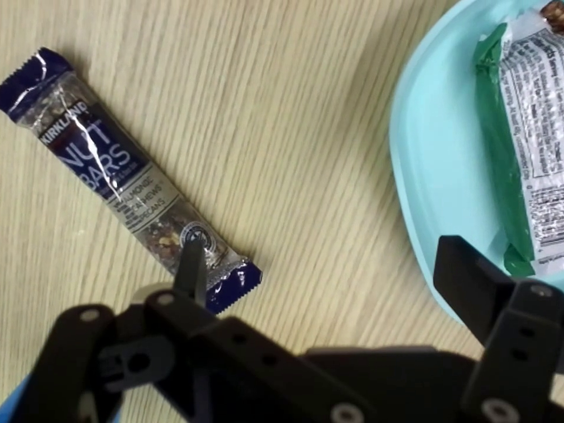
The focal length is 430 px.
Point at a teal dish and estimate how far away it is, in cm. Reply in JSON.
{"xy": [447, 177], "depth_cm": 23.2}
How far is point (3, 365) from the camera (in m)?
0.30
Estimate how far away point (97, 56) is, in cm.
22.4
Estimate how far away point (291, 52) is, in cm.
21.7
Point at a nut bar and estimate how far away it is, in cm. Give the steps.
Location: (124, 182)
Opposite edges: (15, 70), (250, 290)
Size in the image = √((250 - 15)² + (290 - 70)²) = 322 px
Real size ≈ 16.5 cm
Distance = focal length · real size / size in the image = 430 · 16.5 / 322 = 22.0 cm
